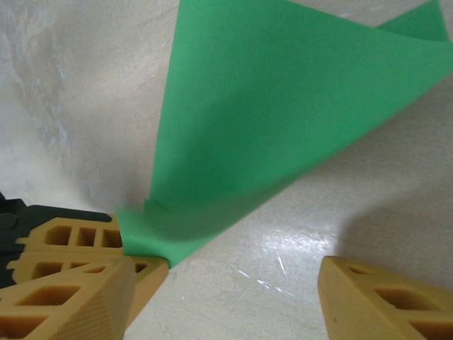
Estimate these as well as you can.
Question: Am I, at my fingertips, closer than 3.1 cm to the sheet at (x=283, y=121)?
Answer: no

